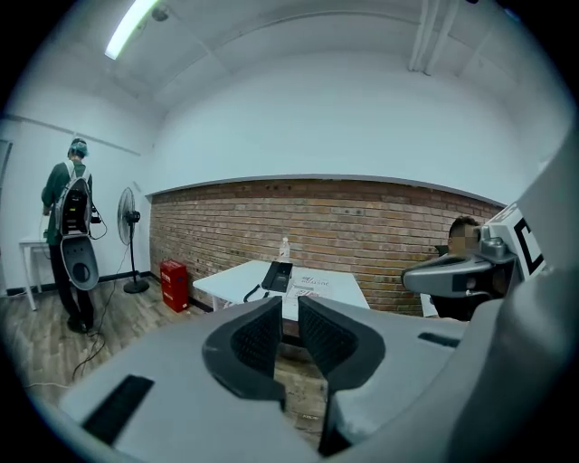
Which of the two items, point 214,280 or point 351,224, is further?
point 351,224

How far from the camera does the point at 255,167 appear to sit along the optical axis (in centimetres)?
101.1

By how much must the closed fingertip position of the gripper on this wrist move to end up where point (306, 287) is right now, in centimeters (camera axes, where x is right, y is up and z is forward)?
(6.7, -21.0, 49.8)

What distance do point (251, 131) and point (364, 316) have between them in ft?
4.573

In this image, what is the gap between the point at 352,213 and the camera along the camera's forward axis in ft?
3.092

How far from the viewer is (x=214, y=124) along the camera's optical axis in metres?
1.182

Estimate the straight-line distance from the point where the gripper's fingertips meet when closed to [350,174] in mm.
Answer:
917

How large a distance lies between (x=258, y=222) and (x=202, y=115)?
1.676m

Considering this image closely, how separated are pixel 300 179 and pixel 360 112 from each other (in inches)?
28.31

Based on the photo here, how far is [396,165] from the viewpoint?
0.722 meters

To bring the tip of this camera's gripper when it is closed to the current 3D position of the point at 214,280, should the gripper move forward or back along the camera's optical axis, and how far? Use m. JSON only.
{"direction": "forward", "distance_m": 0.533}

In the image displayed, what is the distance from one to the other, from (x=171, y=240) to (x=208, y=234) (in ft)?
2.773

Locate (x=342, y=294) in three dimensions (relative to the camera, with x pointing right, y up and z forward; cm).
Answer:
(25.7, -31.2, 61.2)

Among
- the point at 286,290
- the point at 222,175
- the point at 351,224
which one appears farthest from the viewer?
the point at 222,175

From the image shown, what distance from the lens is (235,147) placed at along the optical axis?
1077mm

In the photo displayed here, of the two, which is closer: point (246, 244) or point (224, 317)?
point (224, 317)

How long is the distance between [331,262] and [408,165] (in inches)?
34.83

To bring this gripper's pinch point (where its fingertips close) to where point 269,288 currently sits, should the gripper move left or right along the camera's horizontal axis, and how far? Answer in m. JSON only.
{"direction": "left", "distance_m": 0.105}

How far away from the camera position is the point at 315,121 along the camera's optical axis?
2.871 ft

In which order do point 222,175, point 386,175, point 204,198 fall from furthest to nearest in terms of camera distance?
1. point 204,198
2. point 222,175
3. point 386,175

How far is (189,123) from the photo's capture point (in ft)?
4.418

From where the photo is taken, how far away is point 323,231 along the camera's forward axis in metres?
1.001

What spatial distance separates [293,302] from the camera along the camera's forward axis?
0.483 metres

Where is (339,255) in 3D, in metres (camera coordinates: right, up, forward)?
(0.365, -0.182, 0.964)

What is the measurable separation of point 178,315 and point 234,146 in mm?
1929

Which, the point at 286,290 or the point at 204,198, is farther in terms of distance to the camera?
the point at 204,198

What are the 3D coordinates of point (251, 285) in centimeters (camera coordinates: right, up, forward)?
(-19.5, -27.9, 65.8)
